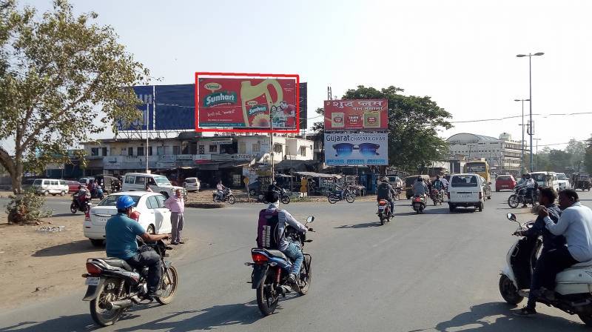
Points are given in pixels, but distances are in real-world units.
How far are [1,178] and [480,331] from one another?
2790 inches

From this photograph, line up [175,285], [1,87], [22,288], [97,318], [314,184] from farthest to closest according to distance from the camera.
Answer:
[314,184] → [1,87] → [22,288] → [175,285] → [97,318]

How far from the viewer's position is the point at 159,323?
20.7 feet

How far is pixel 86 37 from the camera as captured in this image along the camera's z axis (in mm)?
17312

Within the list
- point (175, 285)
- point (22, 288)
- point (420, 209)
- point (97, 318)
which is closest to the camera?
point (97, 318)

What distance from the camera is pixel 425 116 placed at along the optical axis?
173 feet

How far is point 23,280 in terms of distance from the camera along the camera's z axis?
9.65 metres

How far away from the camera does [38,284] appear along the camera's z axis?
30.3ft

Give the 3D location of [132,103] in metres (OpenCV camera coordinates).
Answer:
(-5.94, -2.28, 18.66)

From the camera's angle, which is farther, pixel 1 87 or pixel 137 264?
pixel 1 87

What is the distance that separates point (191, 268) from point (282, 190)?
23373mm

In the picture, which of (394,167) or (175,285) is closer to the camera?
(175,285)

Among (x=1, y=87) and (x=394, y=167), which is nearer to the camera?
(x=1, y=87)

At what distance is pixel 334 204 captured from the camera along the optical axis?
3188cm

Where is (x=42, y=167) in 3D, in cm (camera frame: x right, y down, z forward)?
(-900, 7, 1819)

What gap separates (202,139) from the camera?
2217 inches

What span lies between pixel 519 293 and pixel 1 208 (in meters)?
29.3

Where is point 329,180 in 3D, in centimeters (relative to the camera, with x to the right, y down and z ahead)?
(278, 119, 4234)

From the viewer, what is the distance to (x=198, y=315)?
6.63 metres

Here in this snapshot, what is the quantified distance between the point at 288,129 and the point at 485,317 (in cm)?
3915

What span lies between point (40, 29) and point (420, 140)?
135 feet

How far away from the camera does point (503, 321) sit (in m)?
6.25

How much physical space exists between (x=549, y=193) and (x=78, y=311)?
6409mm
